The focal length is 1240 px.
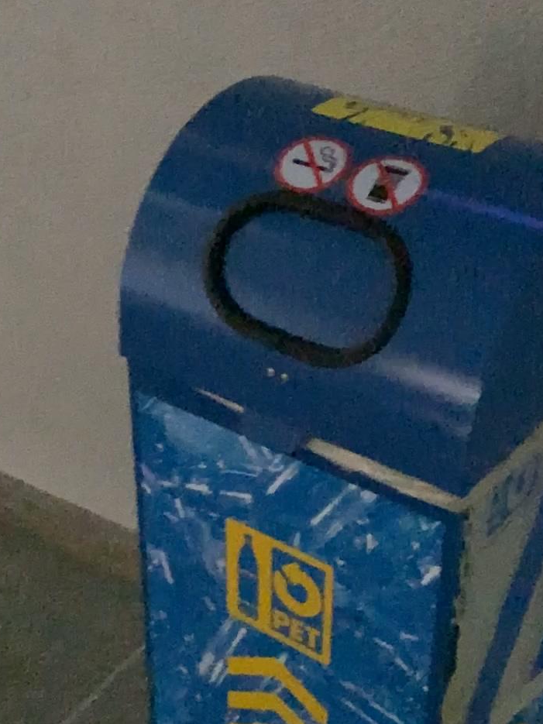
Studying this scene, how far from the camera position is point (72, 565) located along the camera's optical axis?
2.24 m

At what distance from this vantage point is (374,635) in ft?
3.74

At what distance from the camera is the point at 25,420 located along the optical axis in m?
2.25

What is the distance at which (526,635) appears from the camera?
1.31 meters

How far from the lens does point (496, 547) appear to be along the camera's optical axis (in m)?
1.12

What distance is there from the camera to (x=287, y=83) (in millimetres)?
1272

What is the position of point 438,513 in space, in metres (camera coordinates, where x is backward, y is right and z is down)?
(-1.03, 0.14, 0.13)

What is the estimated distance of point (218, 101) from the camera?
1.17 metres

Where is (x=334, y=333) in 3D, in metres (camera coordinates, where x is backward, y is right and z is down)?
(-1.03, 0.05, -0.02)

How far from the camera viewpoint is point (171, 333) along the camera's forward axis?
1.13 metres

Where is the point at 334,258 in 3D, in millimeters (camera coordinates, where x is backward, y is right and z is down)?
(-1039, 53, -88)

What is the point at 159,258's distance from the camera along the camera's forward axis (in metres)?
1.11
